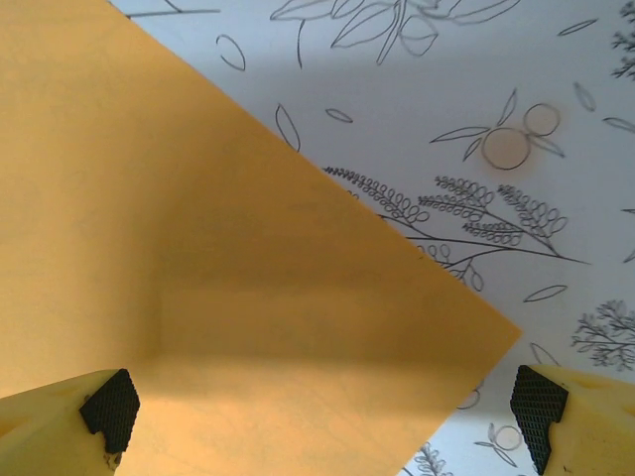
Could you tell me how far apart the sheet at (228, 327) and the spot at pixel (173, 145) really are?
5.1 cm.
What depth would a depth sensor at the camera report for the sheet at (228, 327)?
10.6 cm.
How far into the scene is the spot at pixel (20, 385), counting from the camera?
11.1 cm.
